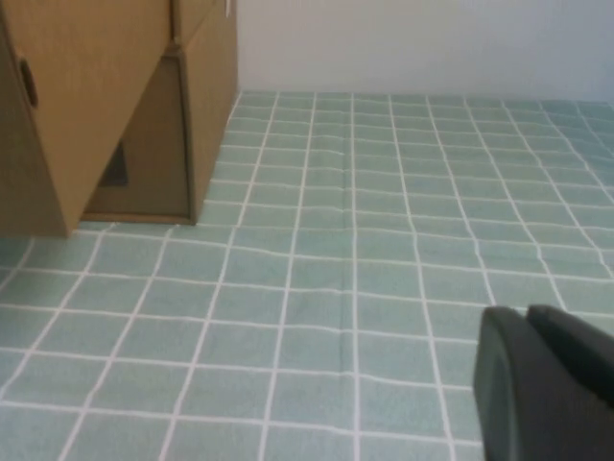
what is distance of the spot at (114, 39) to the camera
=> Estimated at 28.6 centimetres.
The spot at (60, 89) vs the spot at (507, 348): how much deeper into the scene is the first?
=> Just about 13.3 centimetres.
Give me the depth of the spot at (52, 77).
=> 22.1 centimetres, roughly.
Measure how far the spot at (602, 424) and the spot at (507, 348) are from each other.
=> 2.3 centimetres or so.
Camera distance of the spot at (260, 431)?
=> The camera is 30.6 centimetres from the spot at (260, 431).
What's nearer the camera in this picture, the spot at (602, 424) or the spot at (496, 22)?
=> The spot at (602, 424), I think.
How far does the spot at (52, 77) sit from the spot at (260, 431)?
=> About 19.8 centimetres.
